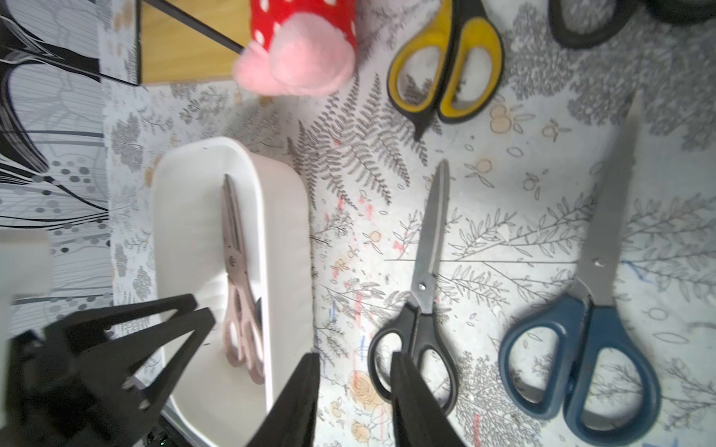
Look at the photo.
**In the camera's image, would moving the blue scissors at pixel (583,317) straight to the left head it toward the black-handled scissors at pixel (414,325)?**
yes

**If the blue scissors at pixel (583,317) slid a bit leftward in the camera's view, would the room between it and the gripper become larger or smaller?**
smaller

